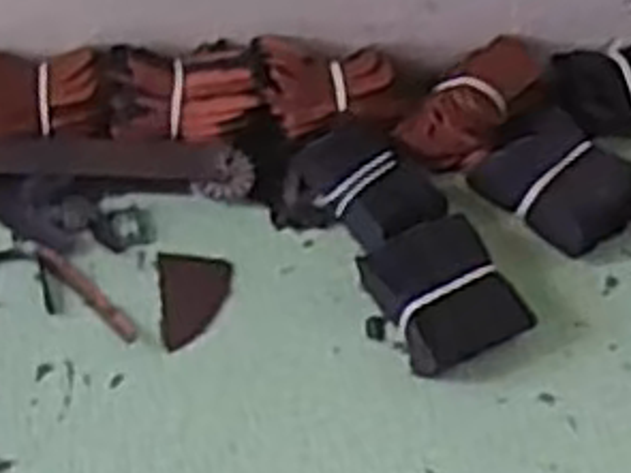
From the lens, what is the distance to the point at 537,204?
658 mm

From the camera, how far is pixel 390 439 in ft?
1.949

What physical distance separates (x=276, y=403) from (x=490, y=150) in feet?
0.574

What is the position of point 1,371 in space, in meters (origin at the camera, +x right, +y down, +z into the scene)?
(-0.148, 0.063, 0.583)

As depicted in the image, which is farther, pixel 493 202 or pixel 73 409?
pixel 493 202

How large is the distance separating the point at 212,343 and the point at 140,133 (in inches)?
4.63

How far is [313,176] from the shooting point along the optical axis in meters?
0.655

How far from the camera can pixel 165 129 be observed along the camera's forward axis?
64.2 cm

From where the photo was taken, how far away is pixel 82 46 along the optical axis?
64.3cm

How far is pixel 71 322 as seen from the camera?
601 mm

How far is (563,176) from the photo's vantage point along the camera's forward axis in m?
0.658

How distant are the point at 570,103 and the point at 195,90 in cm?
20.1

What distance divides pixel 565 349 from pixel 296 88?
0.618 ft

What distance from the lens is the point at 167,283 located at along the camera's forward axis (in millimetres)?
622

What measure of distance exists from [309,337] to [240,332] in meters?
0.034

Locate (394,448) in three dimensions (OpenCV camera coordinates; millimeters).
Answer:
(37, 99, 592)

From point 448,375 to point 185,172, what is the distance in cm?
16.9

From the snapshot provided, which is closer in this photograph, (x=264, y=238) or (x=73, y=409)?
(x=73, y=409)

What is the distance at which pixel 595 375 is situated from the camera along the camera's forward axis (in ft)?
2.056

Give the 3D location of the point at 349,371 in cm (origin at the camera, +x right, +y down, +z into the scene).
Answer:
(1.6, 6.5, 60.9)
